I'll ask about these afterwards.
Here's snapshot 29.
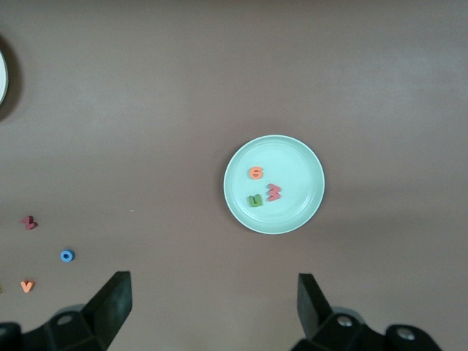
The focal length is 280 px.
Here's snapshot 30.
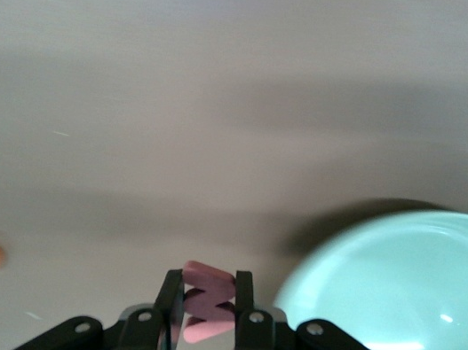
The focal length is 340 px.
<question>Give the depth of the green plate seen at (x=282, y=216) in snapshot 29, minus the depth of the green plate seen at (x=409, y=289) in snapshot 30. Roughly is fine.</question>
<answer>328 millimeters</answer>
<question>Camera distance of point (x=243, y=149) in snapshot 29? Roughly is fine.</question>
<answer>547 millimeters</answer>
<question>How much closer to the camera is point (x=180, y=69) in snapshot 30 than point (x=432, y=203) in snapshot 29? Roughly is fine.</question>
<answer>380 millimeters</answer>
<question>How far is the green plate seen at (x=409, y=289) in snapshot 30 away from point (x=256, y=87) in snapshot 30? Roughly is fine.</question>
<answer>188 millimeters</answer>
